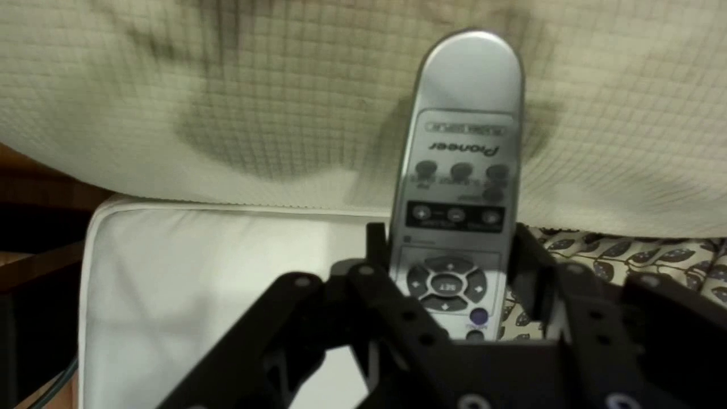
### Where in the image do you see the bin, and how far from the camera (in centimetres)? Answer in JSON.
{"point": null, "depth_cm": null}

### Distance from the point at (441, 235) to the point at (637, 150) in centimetres? Answer in JSON.
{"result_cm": 12.4}

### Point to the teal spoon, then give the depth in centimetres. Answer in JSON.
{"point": null, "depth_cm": null}

### Find a remote and give the pixel. Answer in JSON.
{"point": [463, 148]}

